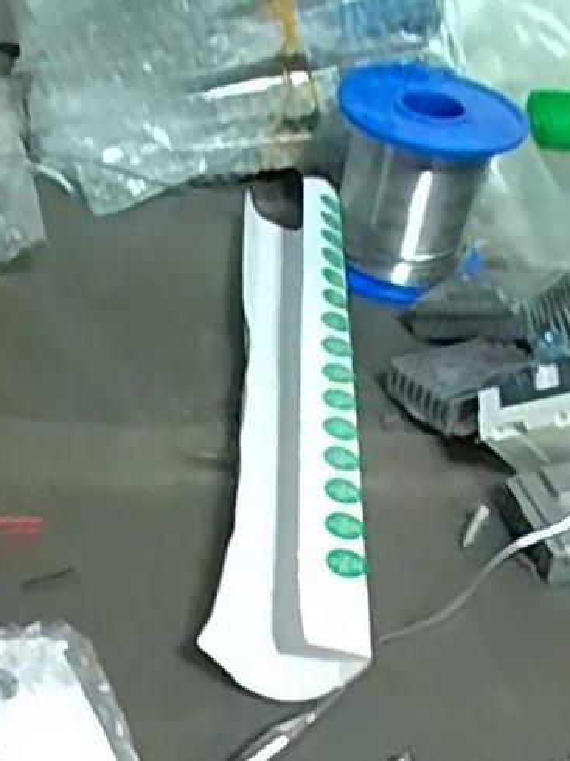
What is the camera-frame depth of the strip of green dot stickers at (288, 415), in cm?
35.0
